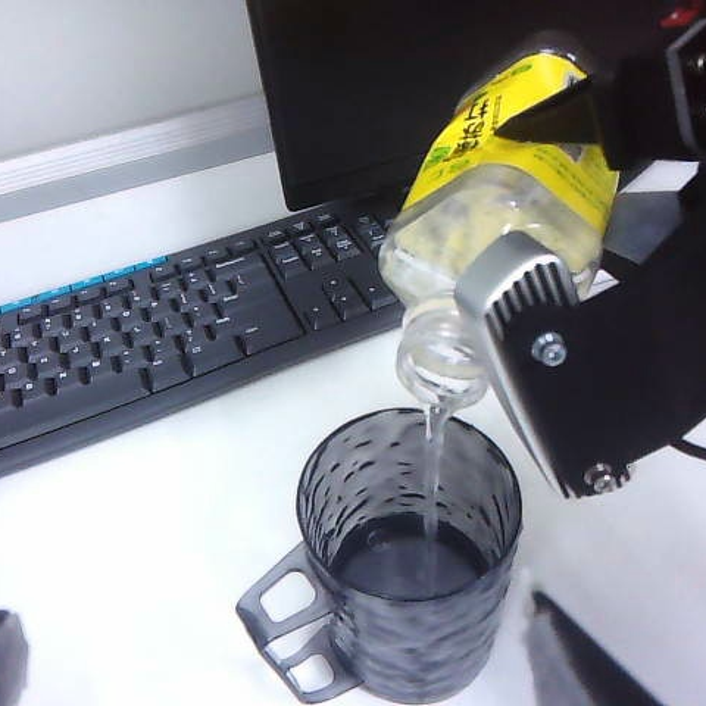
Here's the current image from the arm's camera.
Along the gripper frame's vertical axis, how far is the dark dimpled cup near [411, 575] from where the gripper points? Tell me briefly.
The gripper should go 159 mm down.
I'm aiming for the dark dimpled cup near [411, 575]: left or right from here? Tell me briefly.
I'm going with right.
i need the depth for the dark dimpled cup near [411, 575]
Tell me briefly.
Maybe 307 mm.
